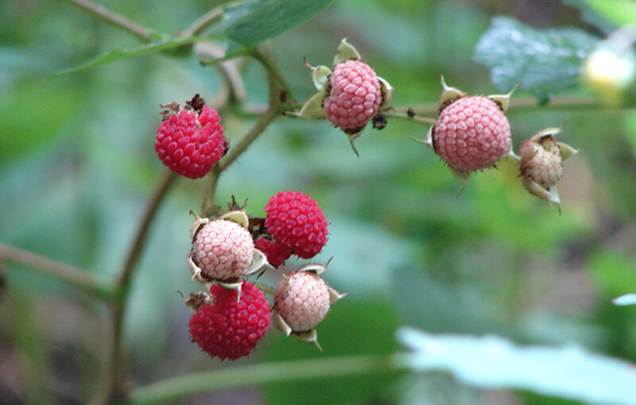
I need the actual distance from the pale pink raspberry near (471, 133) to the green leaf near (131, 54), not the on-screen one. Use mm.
Approximately 60 mm.
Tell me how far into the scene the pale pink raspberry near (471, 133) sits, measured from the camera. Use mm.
Approximately 151 mm.
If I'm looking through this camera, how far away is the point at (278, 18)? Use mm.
Approximately 154 mm.
